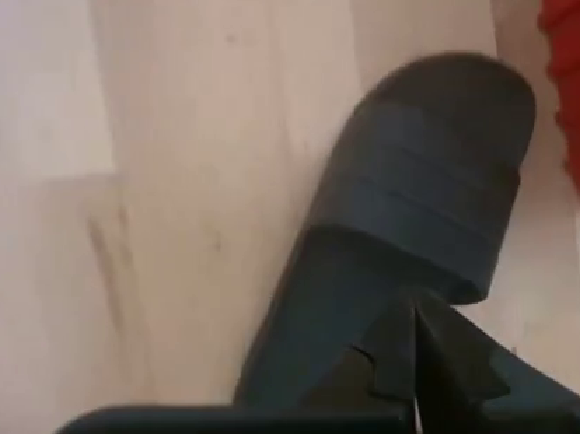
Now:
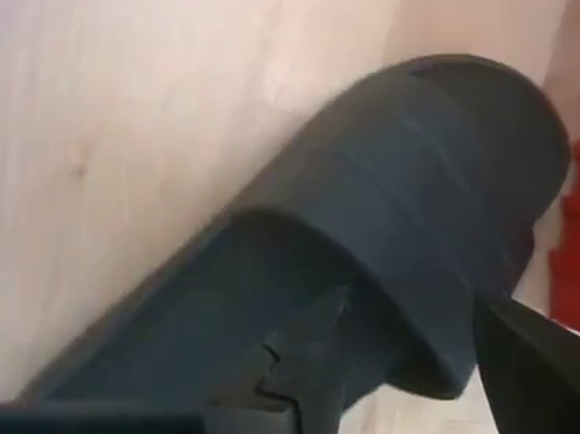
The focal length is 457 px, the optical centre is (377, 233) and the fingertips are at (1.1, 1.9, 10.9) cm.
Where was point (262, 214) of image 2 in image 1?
[317, 229]
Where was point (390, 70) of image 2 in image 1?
[368, 97]
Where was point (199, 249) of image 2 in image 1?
[294, 263]
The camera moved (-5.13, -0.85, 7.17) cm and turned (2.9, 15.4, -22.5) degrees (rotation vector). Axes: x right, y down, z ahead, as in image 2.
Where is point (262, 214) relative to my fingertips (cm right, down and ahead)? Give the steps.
Match in image 1: (317, 229)
Lens distortion: small
With the camera's turn undone = (317, 229) rotated by (-2.9, -15.4, 22.5) degrees = (190, 203)
Disparity in x = 190 − 262 = -72 px
Pixels from centre = 190 − 377 = -187 px
Depth = (focal length × move right − pixels from centre × move ahead) / disparity = (457 × (-5.13) − (-187) × 7.17) / (-72) = (-2344.41 − (-1340.79)) / (-72) = -1003.62 / (-72) = 13.9 cm
Right of the camera = (x − centre x) × depth / focal length = (262 − 377) × 13.9 / 457 = -3.5 cm
Down from the camera = (y − centre y) × depth / focal length = (214 − 233) × 13.9 / 457 = -0.6 cm
From the fingertips = (right, down, depth) − fingertips = (-3.5, -0.6, 13.9) − (1.1, 1.9, 10.9) = (-4.6, -2.5, 3.0) cm
Between the fingers? no
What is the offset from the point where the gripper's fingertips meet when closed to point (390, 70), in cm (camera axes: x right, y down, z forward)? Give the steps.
Match in image 1: (368, 97)
Lens distortion: small
With the camera's turn undone = (368, 97) rotated by (-2.9, -15.4, 22.5) degrees = (296, 101)
Disparity in x = 296 − 390 = -94 px
Pixels from centre = 296 − 377 = -81 px
Depth = (focal length × move right − pixels from centre × move ahead) / disparity = (457 × (-5.13) − (-81) × 7.17) / (-94) = (-2344.41 − (-580.77)) / (-94) = -1763.64 / (-94) = 18.8 cm
Right of the camera = (x − centre x) × depth / focal length = (390 − 377) × 18.8 / 457 = 0.5 cm
Down from the camera = (y − centre y) × depth / focal length = (70 − 233) × 18.8 / 457 = -6.7 cm
From the fingertips = (right, down, depth) − fingertips = (0.5, -6.7, 18.8) − (1.1, 1.9, 10.9) = (-0.6, -8.6, 7.9) cm
Between the fingers? no
